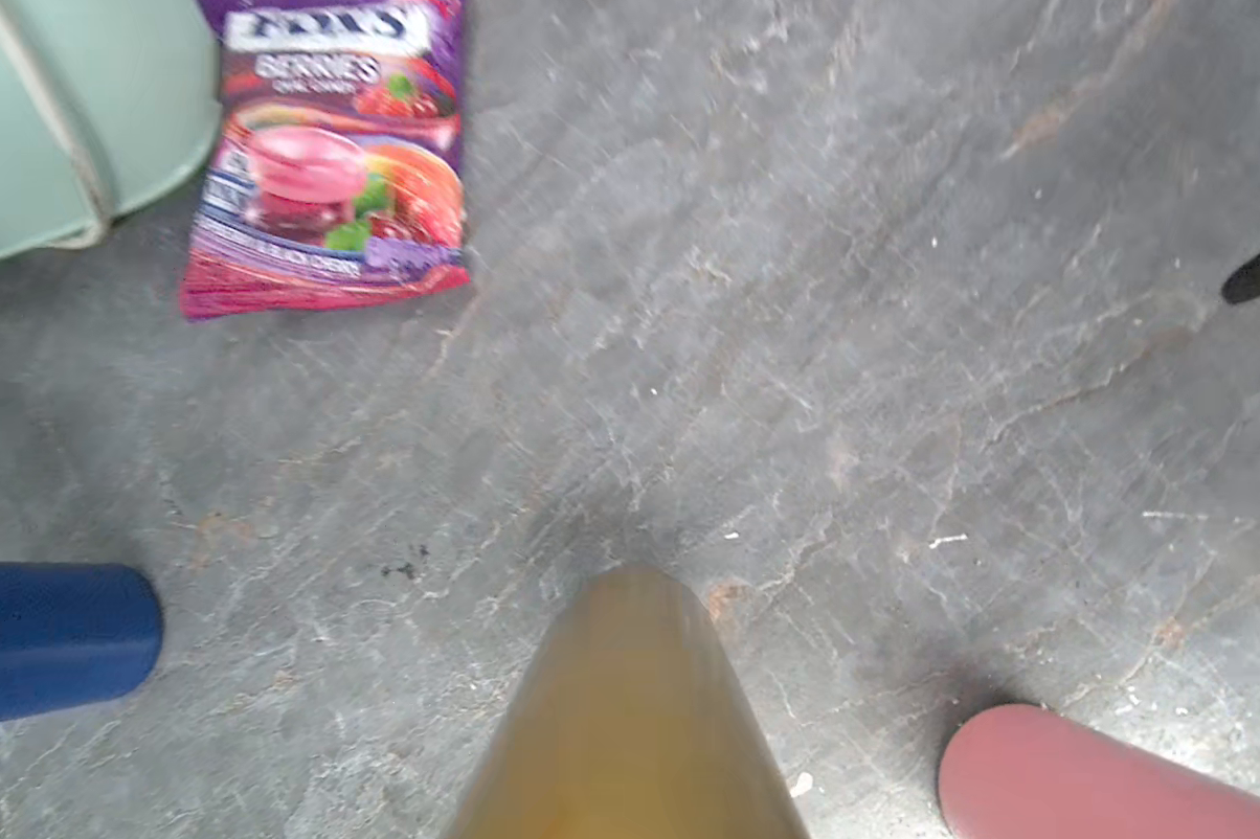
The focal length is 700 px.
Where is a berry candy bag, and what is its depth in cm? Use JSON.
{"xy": [327, 222], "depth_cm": 31.5}
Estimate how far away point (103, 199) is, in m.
0.325
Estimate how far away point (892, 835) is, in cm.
29.7
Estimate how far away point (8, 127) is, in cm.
28.7
